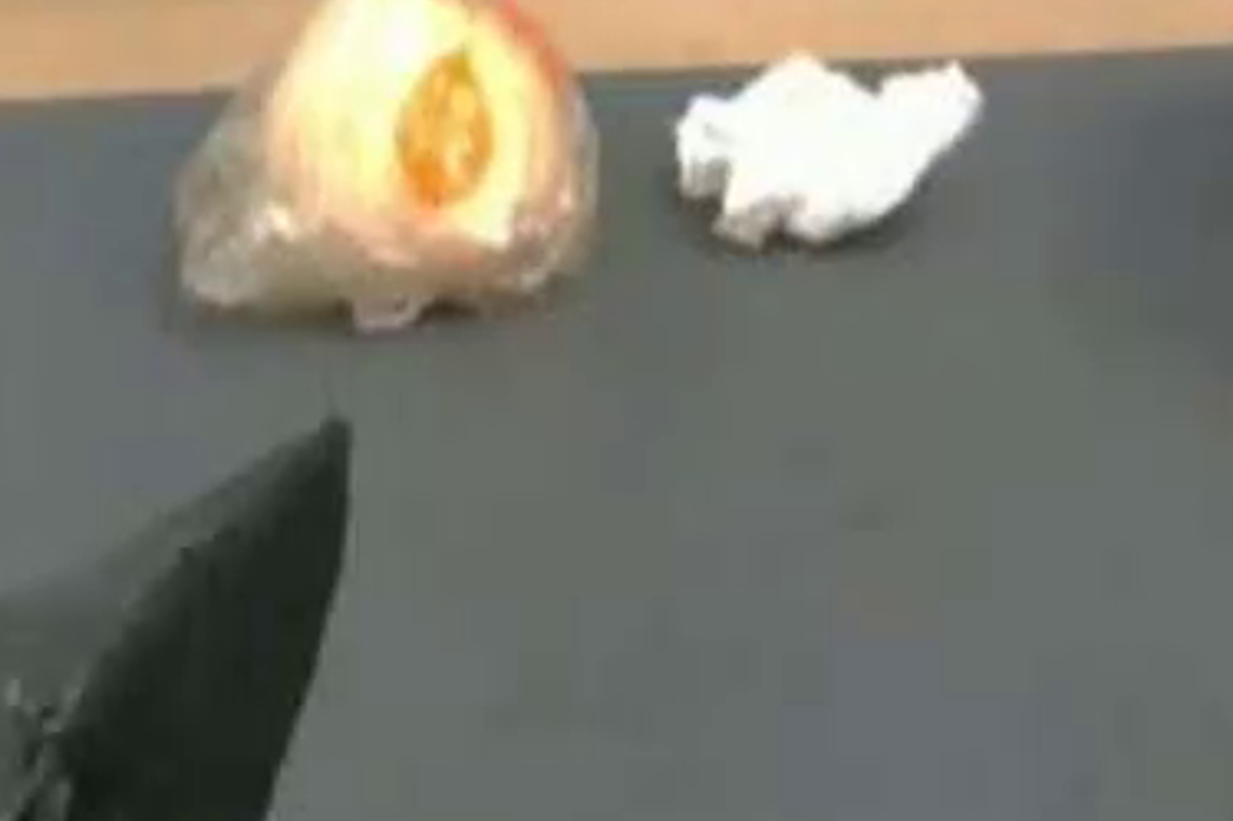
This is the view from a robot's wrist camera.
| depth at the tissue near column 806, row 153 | 438 mm |
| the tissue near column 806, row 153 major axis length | 75 mm |
